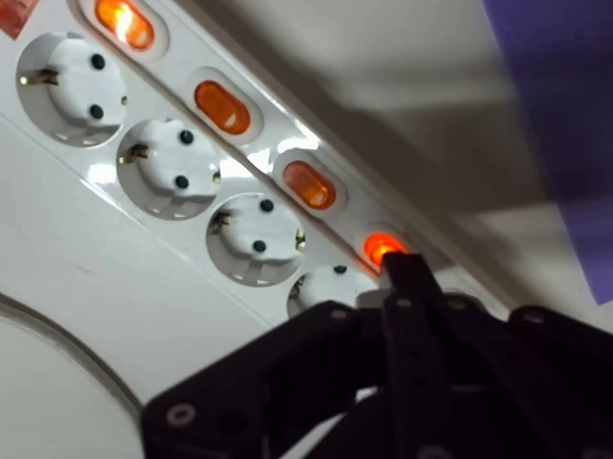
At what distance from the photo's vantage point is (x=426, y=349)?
9.9 centimetres

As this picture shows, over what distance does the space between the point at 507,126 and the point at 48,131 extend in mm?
182

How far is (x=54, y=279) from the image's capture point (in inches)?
9.67

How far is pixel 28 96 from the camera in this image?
17.4cm

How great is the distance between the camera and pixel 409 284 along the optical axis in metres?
0.14

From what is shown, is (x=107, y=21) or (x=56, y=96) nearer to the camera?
(x=107, y=21)

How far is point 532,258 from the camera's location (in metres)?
0.22

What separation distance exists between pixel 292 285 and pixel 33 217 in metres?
0.14

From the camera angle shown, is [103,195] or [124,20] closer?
[124,20]

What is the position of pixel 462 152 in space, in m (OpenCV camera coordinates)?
(0.068, -0.034, 0.202)

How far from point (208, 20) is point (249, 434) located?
0.467ft

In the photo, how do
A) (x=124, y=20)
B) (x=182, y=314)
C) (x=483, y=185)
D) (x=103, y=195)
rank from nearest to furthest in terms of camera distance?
1. (x=124, y=20)
2. (x=103, y=195)
3. (x=483, y=185)
4. (x=182, y=314)

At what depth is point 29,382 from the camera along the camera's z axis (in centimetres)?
27.3

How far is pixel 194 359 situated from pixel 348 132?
0.15m

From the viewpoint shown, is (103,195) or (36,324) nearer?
(103,195)

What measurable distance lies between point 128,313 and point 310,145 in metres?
0.14

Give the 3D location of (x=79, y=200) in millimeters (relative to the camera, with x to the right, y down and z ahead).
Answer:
(-108, -14, 228)

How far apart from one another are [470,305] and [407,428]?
0.06 metres

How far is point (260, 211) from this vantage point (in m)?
0.20

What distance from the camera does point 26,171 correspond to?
224mm

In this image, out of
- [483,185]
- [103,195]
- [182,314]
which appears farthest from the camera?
[182,314]

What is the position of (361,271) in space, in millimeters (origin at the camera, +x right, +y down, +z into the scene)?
(22, 17, 187)

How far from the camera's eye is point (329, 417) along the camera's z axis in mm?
118
